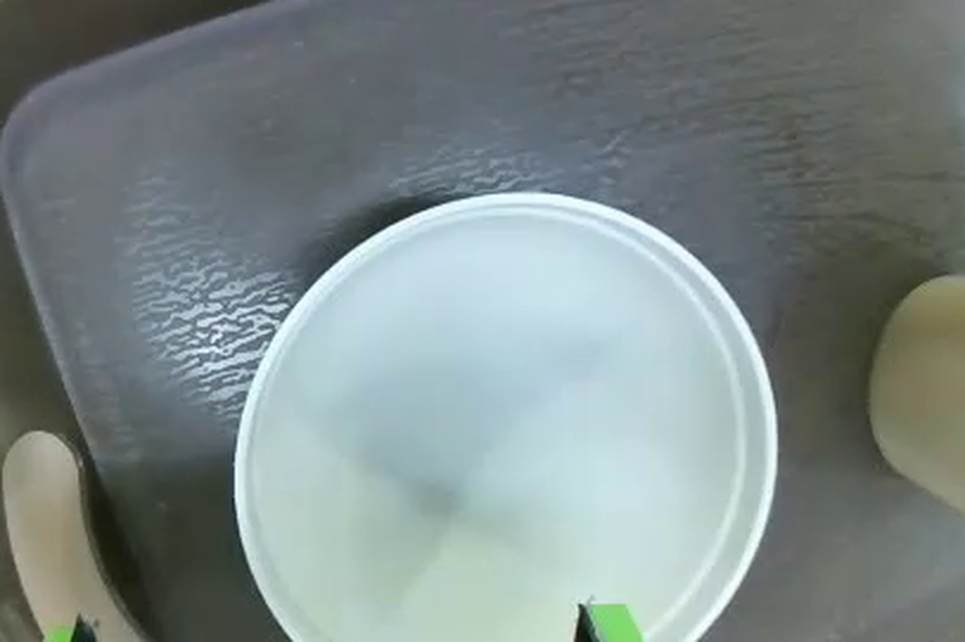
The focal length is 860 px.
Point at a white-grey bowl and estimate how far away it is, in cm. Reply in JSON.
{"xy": [508, 451], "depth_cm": 21.3}
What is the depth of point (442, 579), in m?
0.211
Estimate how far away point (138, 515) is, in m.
0.218
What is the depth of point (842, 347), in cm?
22.8
